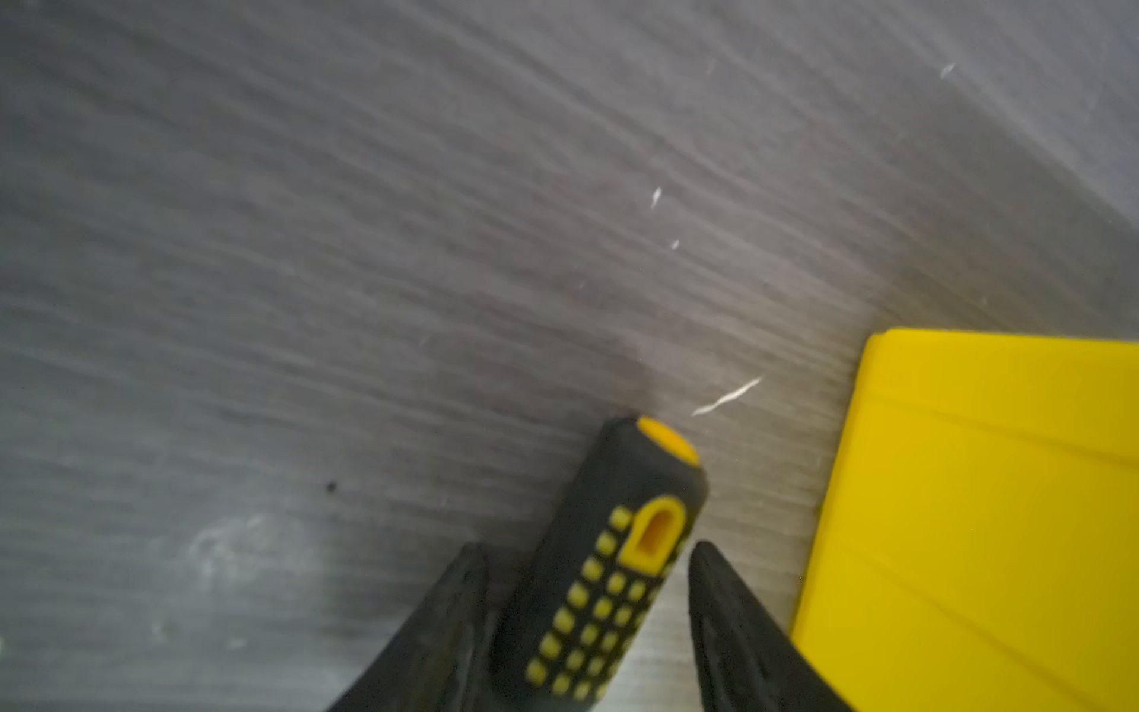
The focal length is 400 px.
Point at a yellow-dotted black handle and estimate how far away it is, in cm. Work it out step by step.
Position in the image: (614, 540)
Endpoints: (542, 541), (653, 600)
Apparent span = √((653 - 542)² + (600 - 541)²) = 126 px
Physical span ≈ 2.5 cm
Distance = focal length · physical span / apparent span = 400 · 2.5 / 126 = 7.9 cm
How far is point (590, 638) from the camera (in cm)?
7.8
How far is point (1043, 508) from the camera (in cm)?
8.1
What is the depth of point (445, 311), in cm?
8.7
